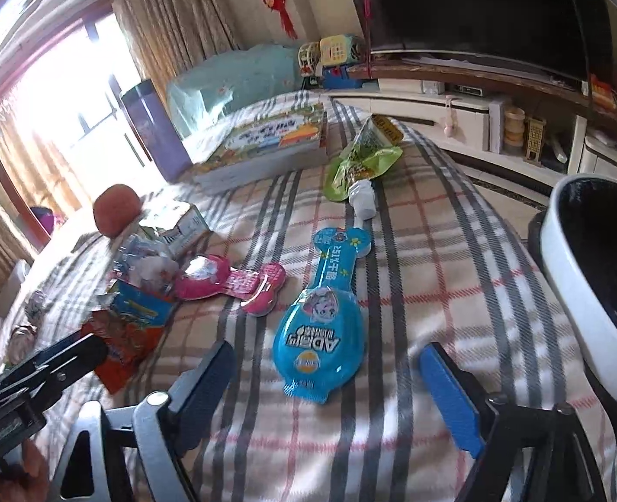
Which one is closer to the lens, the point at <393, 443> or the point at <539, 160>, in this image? point at <393, 443>
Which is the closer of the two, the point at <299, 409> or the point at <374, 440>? point at <374, 440>
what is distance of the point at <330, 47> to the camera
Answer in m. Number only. 1.209
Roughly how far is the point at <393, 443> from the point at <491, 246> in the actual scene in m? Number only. 0.122
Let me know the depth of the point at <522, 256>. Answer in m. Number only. 0.115
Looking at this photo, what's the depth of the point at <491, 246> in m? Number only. 0.132
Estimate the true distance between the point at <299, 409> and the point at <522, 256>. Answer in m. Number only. 0.146
